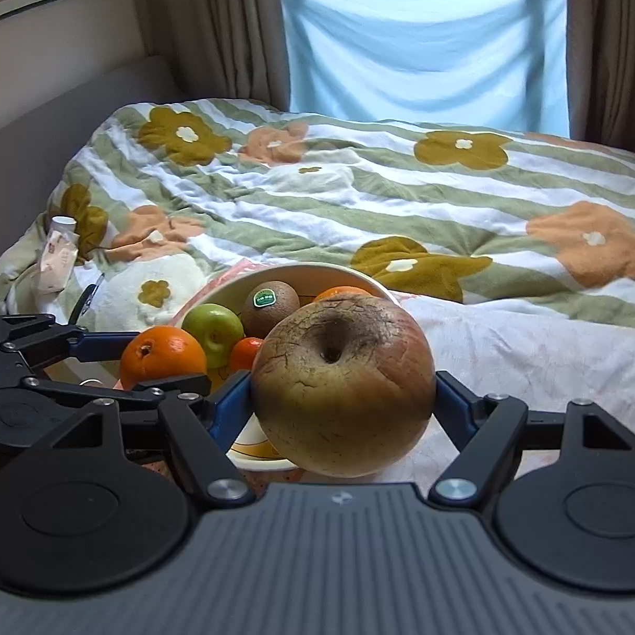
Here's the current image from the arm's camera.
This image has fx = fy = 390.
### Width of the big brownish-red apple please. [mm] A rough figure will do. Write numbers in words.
Sixty-one millimetres.

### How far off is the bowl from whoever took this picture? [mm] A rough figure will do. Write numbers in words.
Three hundred fifty millimetres.

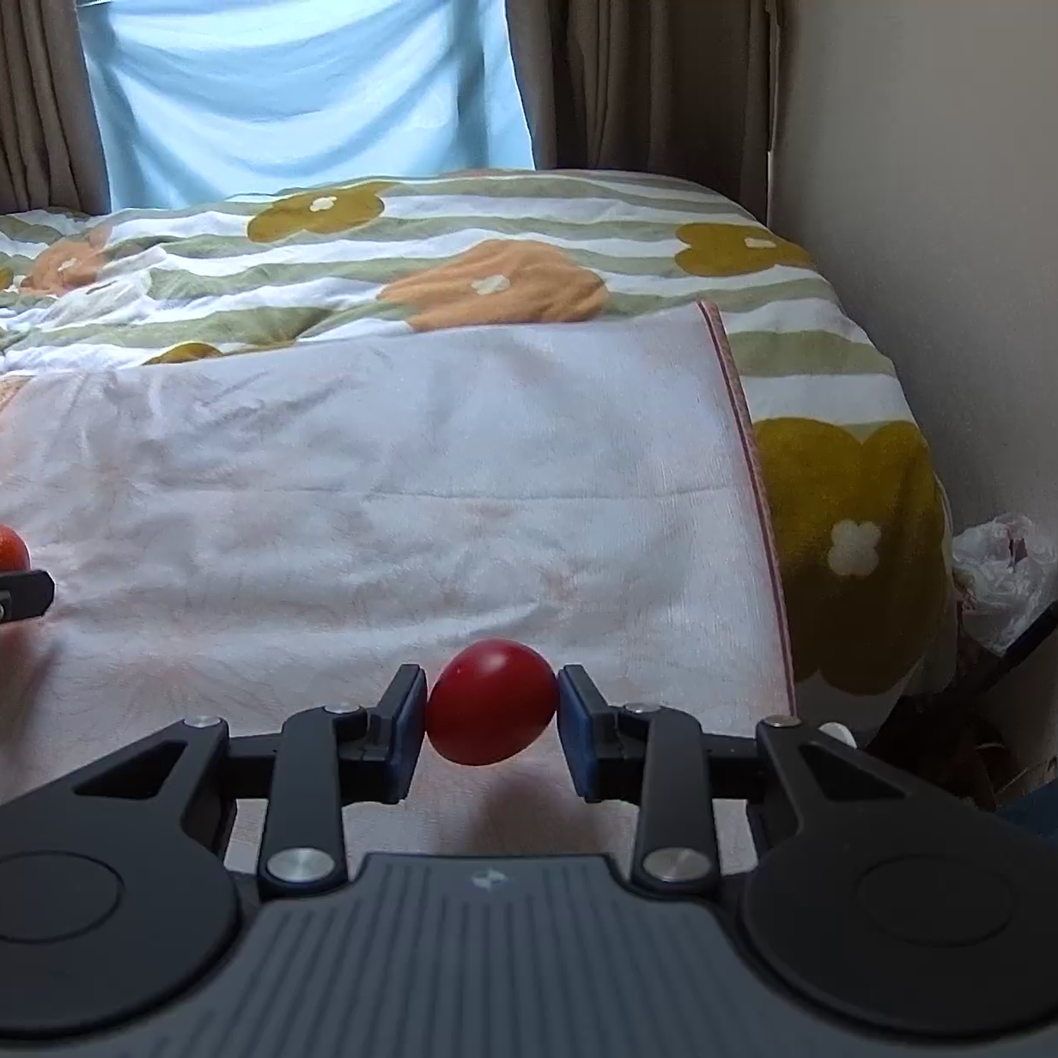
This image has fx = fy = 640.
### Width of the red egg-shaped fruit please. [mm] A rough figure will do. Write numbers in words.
Thirty-one millimetres.

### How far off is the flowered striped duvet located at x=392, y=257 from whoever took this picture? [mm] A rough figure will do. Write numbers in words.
Eight hundred seventy-four millimetres.

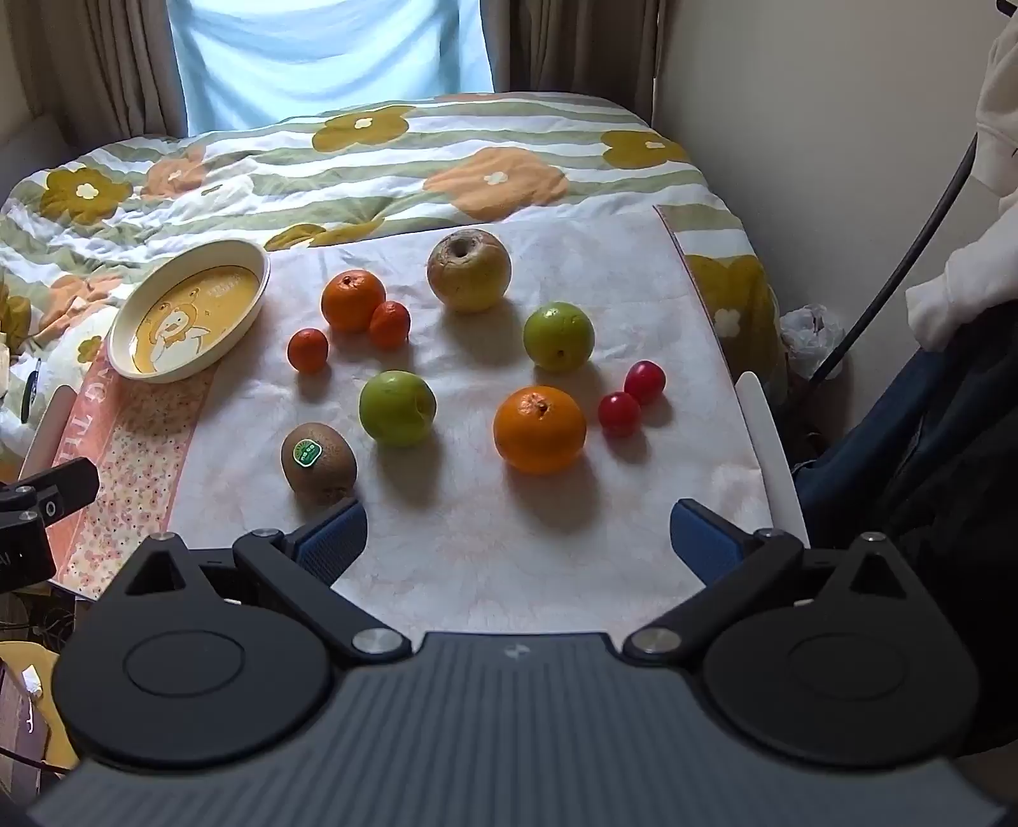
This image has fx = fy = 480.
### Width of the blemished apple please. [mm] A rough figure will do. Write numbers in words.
Seventy-one millimetres.

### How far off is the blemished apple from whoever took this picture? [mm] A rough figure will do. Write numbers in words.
Three hundred seventy-three millimetres.

